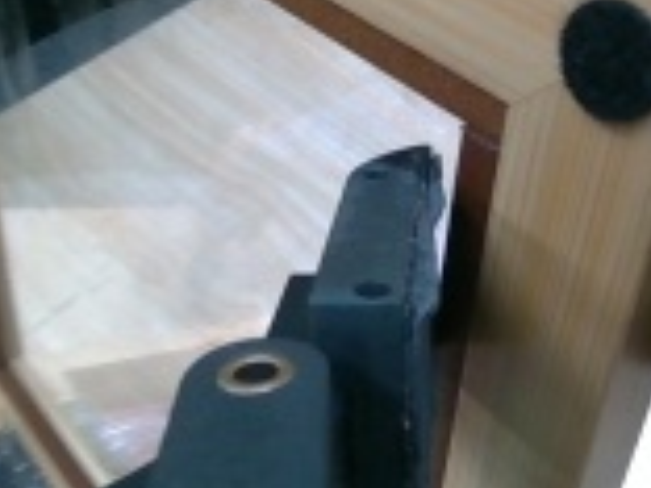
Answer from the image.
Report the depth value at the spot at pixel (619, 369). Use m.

0.083 metres

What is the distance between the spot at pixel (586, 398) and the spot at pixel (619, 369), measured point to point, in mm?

5 millimetres

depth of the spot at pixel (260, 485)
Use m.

0.060 metres

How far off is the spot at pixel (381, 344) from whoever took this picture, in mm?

74 millimetres

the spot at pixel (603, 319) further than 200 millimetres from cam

No

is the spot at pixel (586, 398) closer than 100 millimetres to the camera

Yes

